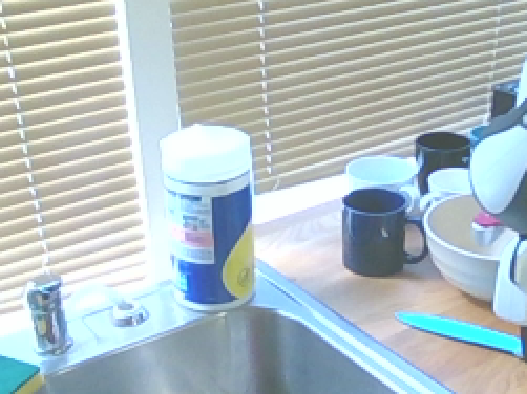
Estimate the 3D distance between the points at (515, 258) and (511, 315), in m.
0.06
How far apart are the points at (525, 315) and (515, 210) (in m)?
0.16
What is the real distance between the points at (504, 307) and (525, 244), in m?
0.06
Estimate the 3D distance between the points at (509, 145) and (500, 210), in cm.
5.6
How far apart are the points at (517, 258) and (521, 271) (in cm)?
1.3
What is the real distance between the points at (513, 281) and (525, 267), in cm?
1.9
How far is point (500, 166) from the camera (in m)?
0.67
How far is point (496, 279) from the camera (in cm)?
79.6
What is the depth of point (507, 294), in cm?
79.2
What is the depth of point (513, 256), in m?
0.77
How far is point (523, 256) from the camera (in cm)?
78.0
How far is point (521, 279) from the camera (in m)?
0.78
